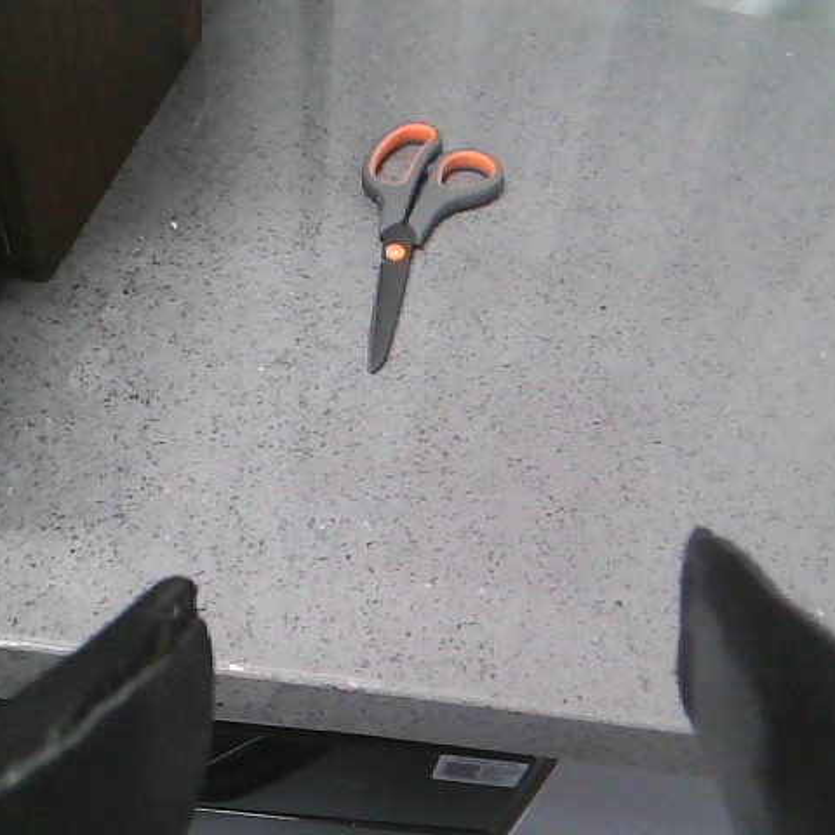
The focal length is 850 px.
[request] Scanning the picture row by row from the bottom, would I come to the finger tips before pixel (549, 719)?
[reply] No
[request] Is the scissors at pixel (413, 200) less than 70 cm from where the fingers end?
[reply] Yes
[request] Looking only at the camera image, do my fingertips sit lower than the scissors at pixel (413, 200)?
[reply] Yes
